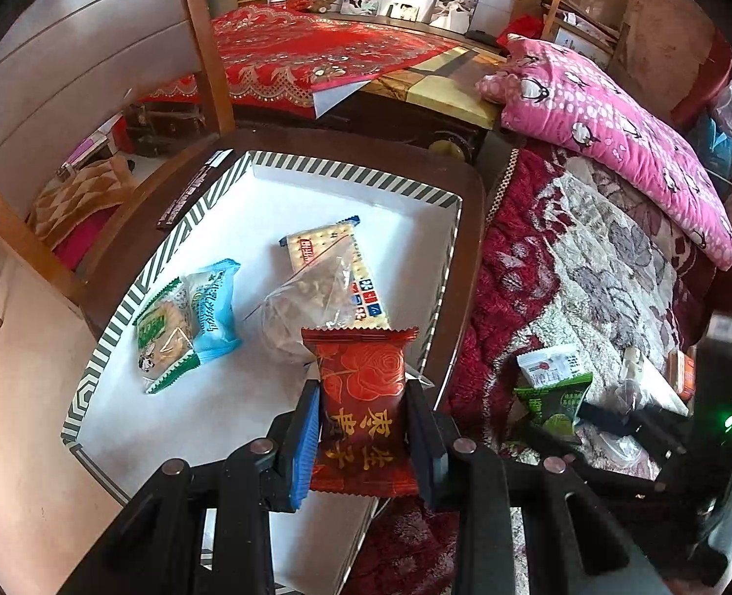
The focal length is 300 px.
Estimate the distance between the camera and the striped box located at x=350, y=173. Answer in cm. Round it.
27 cm
Estimate the distance between the camera and the dark wooden table located at x=467, y=215. Answer in cm. Round it.
30 cm
Estimate the distance between the camera and the point at x=469, y=248. Answer in cm. Round it.
27 cm
Estimate the distance between the camera and the point at x=131, y=461. Answer in cm. Round it.
15 cm
Estimate the distance between the camera and the point at x=560, y=247. Answer in cm. Round it.
31 cm
Estimate the distance between the camera and the point at x=529, y=214. Answer in cm. Round it.
34 cm
